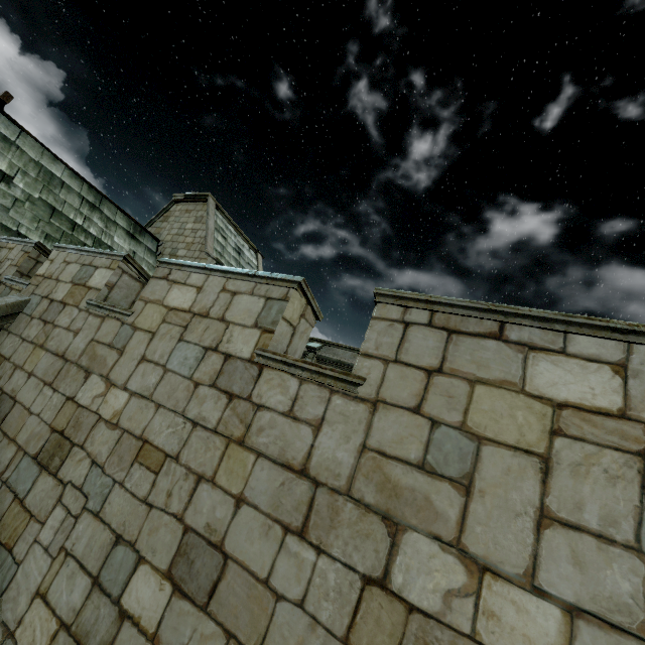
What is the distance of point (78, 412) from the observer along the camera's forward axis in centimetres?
372

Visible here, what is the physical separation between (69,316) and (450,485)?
5.39 m

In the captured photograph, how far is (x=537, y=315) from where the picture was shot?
2311 mm

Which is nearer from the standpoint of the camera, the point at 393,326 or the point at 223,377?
the point at 393,326

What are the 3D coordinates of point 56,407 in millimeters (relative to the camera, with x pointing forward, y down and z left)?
(3908, 1032, 3218)

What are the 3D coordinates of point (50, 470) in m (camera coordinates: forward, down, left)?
(3.46, 1.59, 2.92)

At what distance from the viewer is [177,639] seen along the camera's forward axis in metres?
2.27

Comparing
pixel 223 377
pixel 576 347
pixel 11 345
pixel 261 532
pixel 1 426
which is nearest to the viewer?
pixel 576 347

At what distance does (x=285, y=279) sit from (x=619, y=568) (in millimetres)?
3105

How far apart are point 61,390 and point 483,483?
4699mm

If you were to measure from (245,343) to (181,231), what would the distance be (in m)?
13.2

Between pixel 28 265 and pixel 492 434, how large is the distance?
8.41 metres

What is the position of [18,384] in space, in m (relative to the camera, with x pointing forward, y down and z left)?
(4.43, 0.85, 4.18)

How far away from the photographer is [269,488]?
2.51m

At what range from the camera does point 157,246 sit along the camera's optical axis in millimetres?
14523

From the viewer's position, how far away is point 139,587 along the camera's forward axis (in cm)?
254

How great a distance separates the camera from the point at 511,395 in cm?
218

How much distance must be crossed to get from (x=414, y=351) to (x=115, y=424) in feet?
10.4

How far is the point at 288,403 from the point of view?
9.10 feet

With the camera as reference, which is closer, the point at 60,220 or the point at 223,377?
the point at 223,377

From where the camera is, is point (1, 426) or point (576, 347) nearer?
point (576, 347)

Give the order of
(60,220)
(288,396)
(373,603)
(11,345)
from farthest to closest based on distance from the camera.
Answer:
1. (60,220)
2. (11,345)
3. (288,396)
4. (373,603)

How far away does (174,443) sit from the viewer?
3023 millimetres
